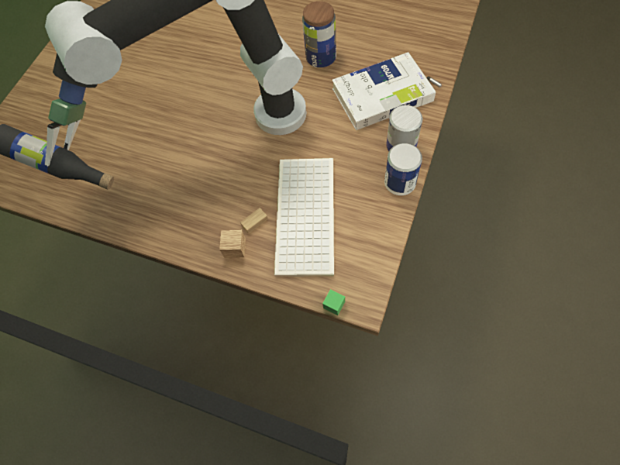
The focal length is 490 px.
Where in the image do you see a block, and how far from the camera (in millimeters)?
(232, 243), 1067 millimeters

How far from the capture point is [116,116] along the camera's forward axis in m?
1.305

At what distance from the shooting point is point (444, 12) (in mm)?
1393

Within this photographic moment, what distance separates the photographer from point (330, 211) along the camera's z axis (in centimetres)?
112.2

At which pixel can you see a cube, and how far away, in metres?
(334, 302), 1.006 metres

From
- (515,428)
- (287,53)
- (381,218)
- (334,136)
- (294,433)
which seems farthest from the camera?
(515,428)

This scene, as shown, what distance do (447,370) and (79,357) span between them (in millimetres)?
1588

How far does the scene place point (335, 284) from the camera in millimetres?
1060

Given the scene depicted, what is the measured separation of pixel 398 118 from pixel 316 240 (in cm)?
33.2

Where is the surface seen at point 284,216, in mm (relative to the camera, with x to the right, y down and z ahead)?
(-60, -36, 1124)

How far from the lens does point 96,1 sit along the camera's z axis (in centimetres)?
151.1

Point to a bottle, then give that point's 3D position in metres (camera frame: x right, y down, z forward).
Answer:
(60, 159), at (-0.497, -0.146, 0.972)

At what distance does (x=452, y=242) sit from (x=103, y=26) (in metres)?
1.626

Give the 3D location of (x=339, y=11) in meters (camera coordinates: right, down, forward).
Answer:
(0.084, -0.643, 1.422)

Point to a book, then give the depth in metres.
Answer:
(382, 90), 1.241 metres

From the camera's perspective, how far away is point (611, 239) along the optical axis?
6.750 feet

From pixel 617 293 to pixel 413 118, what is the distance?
140.5 cm

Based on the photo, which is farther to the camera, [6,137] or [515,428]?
[515,428]

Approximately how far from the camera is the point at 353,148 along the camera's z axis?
1210 mm

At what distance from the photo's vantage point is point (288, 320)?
1.998 metres

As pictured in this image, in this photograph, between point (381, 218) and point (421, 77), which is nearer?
point (381, 218)
